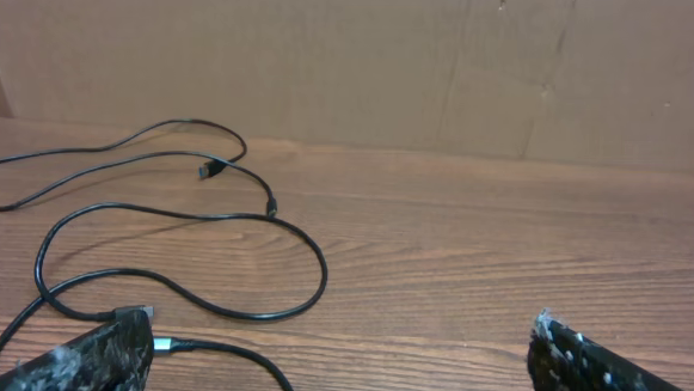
<question>checking depth order, the spot at pixel (1, 40) or the spot at pixel (458, 390) nearer the camera?</question>
<answer>Pretty sure it's the spot at pixel (458, 390).</answer>
<question>From where the camera sits, does the brown cardboard wall at pixel (441, 54) lie nearer than the spot at pixel (216, 373)?</question>
<answer>No.</answer>
<question>Say which is nearer to the lens: the spot at pixel (183, 49) or the spot at pixel (159, 240).</question>
<answer>It looks like the spot at pixel (159, 240) is nearer.</answer>
<question>Along the viewing direction, how far away is the spot at pixel (478, 136)? Roughly is fine.</question>
<answer>Roughly 618 millimetres.</answer>
<question>What's the distance to the spot at pixel (93, 147) from the camera position? Roughly is fine.</question>
<answer>The camera is 534 millimetres from the spot at pixel (93, 147).</answer>
